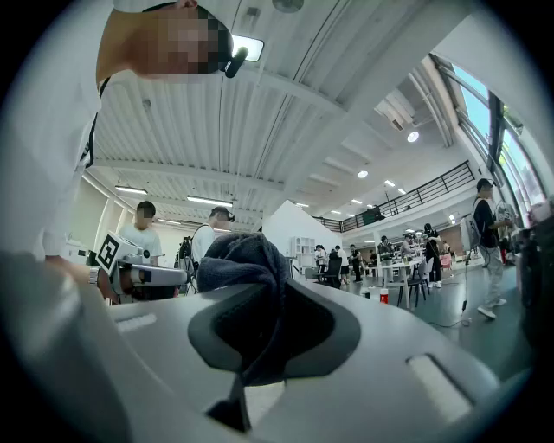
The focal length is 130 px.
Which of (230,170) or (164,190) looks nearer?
(230,170)

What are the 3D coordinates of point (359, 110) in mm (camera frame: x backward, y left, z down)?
(-1050, -883, -1162)

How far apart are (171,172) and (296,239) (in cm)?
437.3

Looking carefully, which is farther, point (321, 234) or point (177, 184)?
point (321, 234)

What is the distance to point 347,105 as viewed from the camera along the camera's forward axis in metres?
1.108

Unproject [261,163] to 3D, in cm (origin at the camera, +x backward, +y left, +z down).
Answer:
(-234.8, 31.1, -99.7)

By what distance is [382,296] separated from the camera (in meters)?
0.731

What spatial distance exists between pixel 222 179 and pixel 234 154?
2.142 ft

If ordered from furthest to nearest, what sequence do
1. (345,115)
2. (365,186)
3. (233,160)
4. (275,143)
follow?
(365,186), (233,160), (275,143), (345,115)

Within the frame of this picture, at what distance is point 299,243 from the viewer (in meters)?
5.007

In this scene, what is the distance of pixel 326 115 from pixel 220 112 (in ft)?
4.552

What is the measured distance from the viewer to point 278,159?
224.4 cm

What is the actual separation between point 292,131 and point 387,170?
23.140 feet

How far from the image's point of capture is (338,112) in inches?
46.48

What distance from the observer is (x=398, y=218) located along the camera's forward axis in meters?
4.969

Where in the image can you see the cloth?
(242,260)

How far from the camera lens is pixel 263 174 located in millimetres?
2653

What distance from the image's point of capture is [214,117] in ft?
4.644
